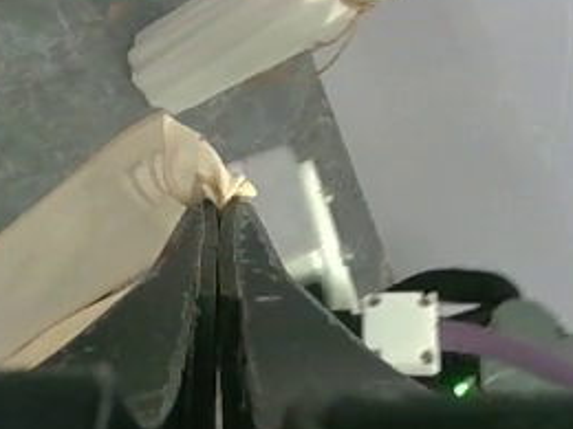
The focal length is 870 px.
Distance from the spot at 93,201 to the spot at 62,251? [cm]
1.6
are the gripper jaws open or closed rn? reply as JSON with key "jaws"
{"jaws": "closed"}
Camera distance of the spot at 287,115? [cm]
88.8
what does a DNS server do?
It translates domain names into IP addresses so computers can find each other on a network.
Please report the distance between the lens and the spot at 62,251. [cm]
19.2
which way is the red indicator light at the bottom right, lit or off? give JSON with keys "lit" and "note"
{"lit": true, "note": "the light is green, not red"}
How far back from the lens is the spot at 186,251? [cm]
11.8
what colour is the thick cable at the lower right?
purple
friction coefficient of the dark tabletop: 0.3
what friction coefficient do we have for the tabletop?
The tabletop's friction coefficient is 0.3.
